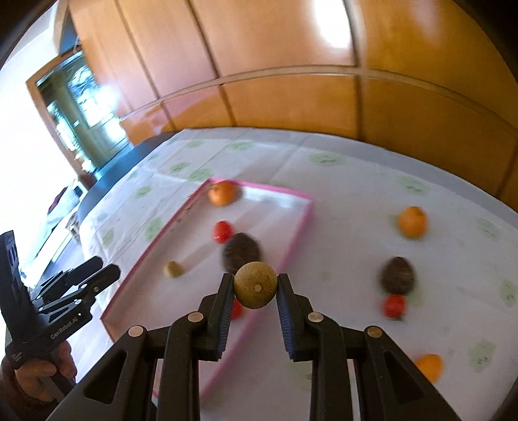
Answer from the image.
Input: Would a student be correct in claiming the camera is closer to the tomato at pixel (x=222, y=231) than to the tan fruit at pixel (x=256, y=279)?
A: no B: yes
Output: A
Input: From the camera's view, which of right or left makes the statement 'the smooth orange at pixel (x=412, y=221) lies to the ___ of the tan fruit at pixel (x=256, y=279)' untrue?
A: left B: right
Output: A
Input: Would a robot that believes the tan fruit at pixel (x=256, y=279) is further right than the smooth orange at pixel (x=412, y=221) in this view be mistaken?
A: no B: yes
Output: B
